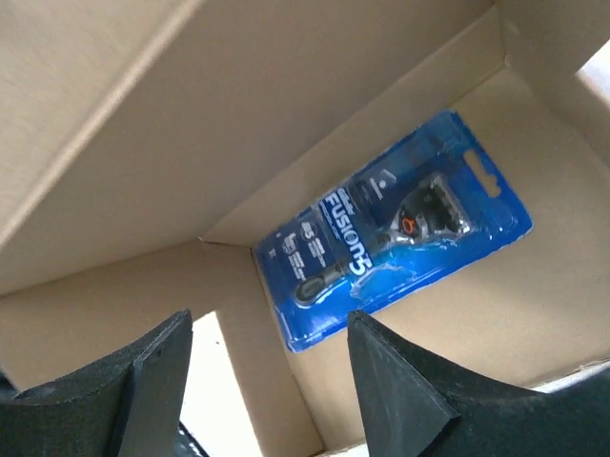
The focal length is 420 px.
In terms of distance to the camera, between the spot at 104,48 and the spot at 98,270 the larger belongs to the spot at 98,270.
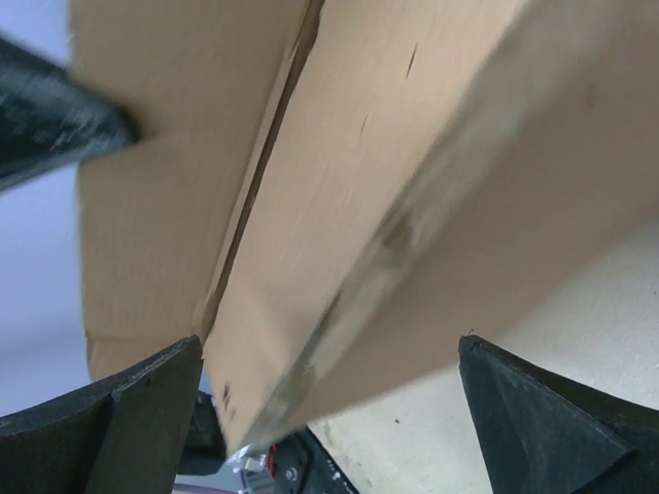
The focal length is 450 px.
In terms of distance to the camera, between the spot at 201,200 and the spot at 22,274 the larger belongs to the spot at 22,274.
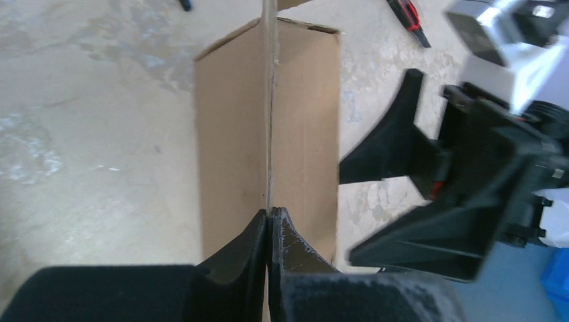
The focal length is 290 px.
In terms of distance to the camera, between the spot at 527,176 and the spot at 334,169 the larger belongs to the spot at 334,169.
